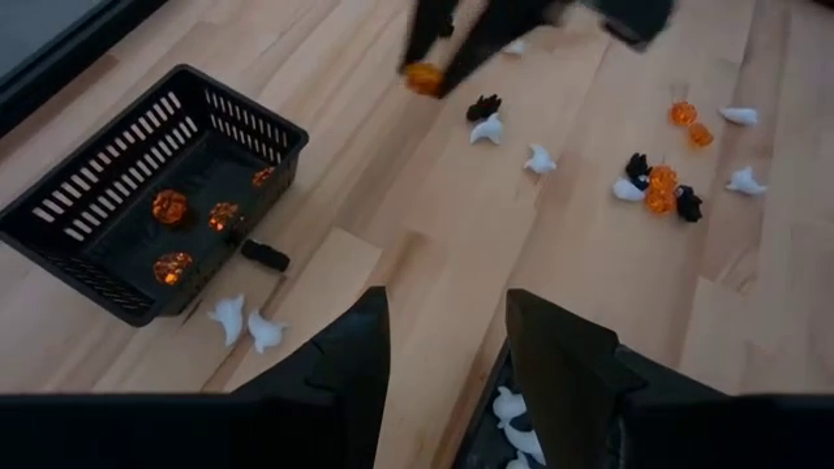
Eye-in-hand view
To keep clear of the orange rounded decoration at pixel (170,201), should the operator jog the gripper to the right or left, as seen in the camera image?
(a) right (b) left
(a) right
Suppose the white ghost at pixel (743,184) gets bumped rightward in the photo. Does that move it toward the centre?
(a) yes (b) no
(b) no
If the image is given a quarter turn counterclockwise, would the white ghost end up below or above the orange rounded decoration?
(a) above (b) below
(a) above
